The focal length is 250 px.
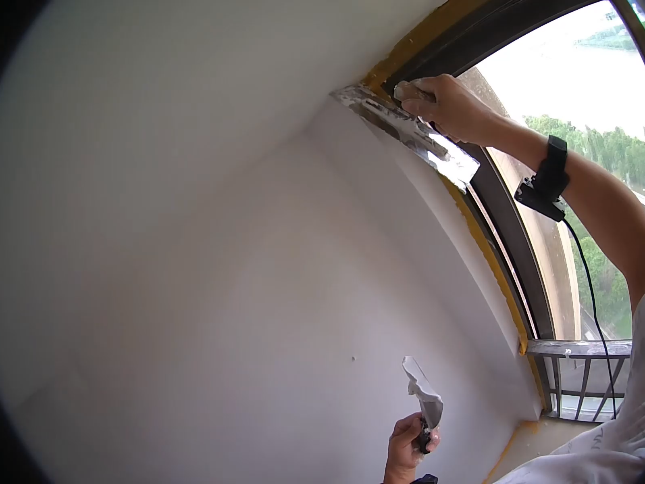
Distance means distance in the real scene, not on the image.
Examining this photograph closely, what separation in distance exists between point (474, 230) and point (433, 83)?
11.98 inches

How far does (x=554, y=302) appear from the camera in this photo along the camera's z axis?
3.224 ft

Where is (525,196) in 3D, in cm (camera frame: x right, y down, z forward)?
(23.5, -5.3, 21.4)

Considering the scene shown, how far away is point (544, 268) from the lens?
36.38 inches

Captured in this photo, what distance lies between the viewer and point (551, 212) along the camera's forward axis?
195 mm

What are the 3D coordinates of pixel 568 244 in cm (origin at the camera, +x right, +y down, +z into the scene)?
(159.1, 2.1, 101.1)

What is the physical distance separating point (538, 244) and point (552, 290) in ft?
1.225

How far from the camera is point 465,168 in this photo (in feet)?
0.985

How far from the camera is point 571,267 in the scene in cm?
98.7

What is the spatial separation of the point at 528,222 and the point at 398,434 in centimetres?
109.9

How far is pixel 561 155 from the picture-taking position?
138 mm

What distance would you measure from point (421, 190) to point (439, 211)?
5.3 cm

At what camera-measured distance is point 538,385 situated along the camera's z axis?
1.877 feet

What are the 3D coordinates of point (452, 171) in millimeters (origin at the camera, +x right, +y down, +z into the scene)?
(174, -96, 294)

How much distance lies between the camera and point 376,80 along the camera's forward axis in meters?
0.343

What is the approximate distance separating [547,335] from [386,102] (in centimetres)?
77.5

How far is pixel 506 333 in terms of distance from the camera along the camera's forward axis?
1.567 ft
